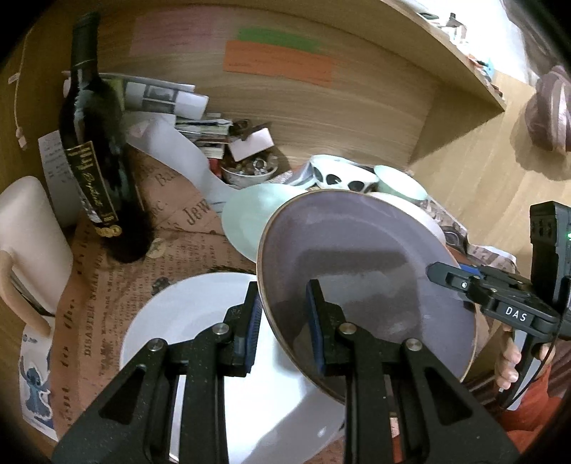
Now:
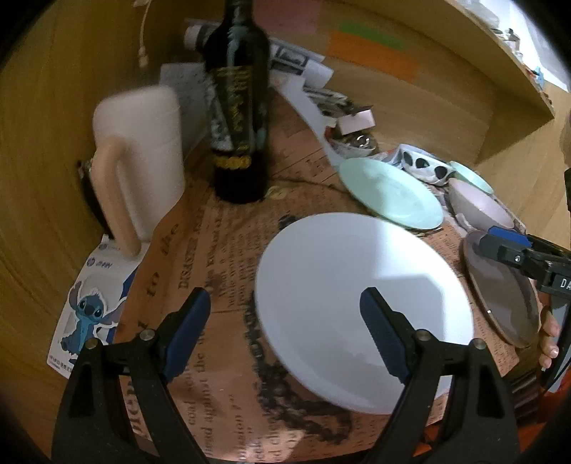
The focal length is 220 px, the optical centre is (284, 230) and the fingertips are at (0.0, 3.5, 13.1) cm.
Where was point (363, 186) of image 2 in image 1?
[245, 228]
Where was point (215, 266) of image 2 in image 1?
[106, 335]
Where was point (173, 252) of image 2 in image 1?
[76, 323]
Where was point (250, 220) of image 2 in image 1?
[131, 284]
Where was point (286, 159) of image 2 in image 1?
[162, 211]
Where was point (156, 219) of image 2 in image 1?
[56, 298]
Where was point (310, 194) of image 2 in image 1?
[188, 246]
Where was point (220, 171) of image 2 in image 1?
[101, 238]
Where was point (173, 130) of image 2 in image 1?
[47, 220]
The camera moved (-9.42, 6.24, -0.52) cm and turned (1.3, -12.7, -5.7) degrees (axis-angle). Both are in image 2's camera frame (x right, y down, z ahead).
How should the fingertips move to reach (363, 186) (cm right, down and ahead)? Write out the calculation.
In image 1: (245, 228)
Lens distortion: too large to triangulate
Depth ≈ 31.3 cm
Right of the camera ≈ 11.9 cm
Down from the camera ≈ -6.6 cm
Offset = (right, down, depth) - fingertips = (11.9, -6.6, 31.3) - (0.0, 3.5, 13.1) = (11.9, -10.1, 18.2) cm
Between the fingers? no
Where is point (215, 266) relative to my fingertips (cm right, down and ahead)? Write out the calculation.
In image 1: (106, 335)
Lens distortion: too large to triangulate
Depth ≈ 18.9 cm
Right of the camera ≈ -6.3 cm
Down from the camera ≈ 3.2 cm
Offset = (right, down, depth) - fingertips = (-6.3, 3.2, 18.9) - (0.0, 3.5, 13.1) = (-6.3, -0.3, 5.8) cm
Between the fingers? no
